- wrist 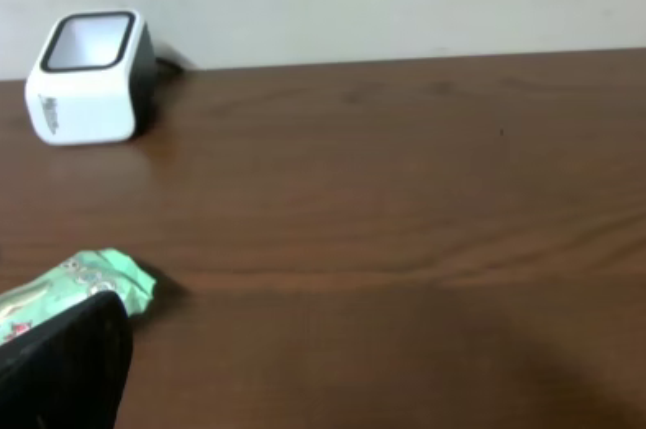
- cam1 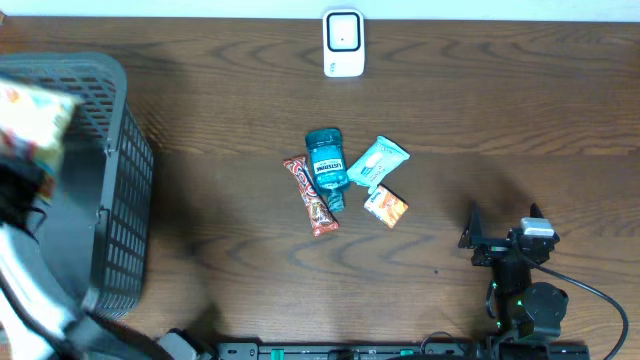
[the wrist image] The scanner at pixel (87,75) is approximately 4.3 in in width.
